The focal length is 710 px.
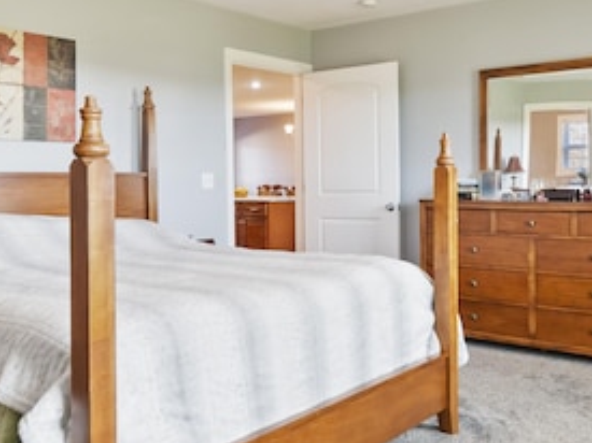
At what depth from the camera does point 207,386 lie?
191cm

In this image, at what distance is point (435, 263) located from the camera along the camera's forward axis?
2.98m

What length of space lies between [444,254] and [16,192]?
2182 mm

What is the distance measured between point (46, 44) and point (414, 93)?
2.61m

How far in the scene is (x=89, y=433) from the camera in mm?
1530

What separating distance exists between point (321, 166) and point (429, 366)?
2812 millimetres

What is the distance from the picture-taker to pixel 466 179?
488cm

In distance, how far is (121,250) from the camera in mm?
3329

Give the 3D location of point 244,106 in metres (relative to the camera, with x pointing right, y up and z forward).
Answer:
(-0.72, 1.59, 9.67)

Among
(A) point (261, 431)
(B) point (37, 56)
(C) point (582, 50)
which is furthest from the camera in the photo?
(C) point (582, 50)

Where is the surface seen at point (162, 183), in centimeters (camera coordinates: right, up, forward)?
(-86, 24, 449)

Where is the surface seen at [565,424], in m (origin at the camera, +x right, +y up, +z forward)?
(1.17, -0.89, 3.12)

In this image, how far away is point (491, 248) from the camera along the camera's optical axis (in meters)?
4.36

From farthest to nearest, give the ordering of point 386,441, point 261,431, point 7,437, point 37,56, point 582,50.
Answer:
point 582,50, point 37,56, point 386,441, point 261,431, point 7,437

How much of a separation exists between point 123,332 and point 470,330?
10.3 ft

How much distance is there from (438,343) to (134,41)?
104 inches

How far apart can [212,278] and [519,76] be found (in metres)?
3.06

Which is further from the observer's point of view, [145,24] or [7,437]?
[145,24]

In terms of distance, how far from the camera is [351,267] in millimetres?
2689

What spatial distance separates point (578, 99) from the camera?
4490 millimetres

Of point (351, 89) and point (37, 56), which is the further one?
point (351, 89)

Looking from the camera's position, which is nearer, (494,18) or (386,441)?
(386,441)

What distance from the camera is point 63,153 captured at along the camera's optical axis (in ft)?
12.9
